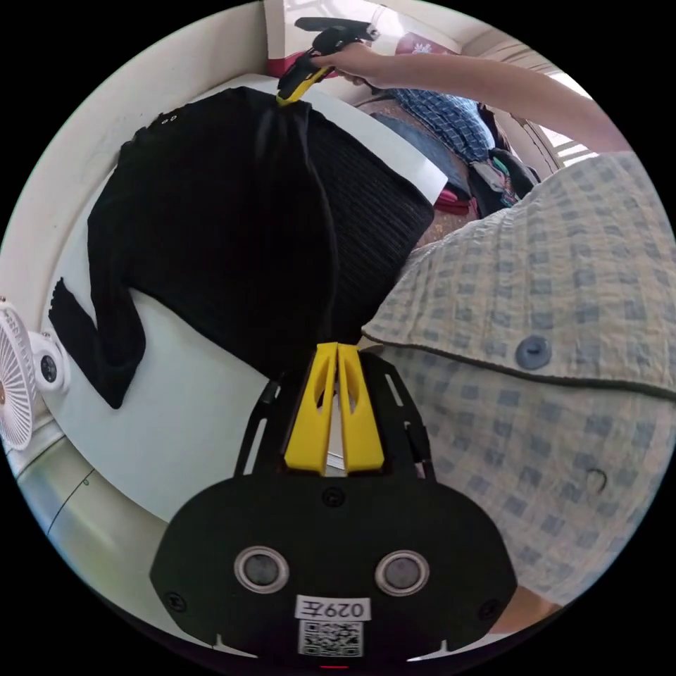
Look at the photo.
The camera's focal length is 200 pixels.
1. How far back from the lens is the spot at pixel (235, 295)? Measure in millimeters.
212 millimeters
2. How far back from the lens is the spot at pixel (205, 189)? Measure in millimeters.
174 millimeters
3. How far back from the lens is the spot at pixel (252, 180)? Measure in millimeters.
186 millimeters
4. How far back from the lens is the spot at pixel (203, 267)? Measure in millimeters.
198 millimeters
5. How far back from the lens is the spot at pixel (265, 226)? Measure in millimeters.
208 millimeters
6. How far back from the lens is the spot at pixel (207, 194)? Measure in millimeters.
176 millimeters
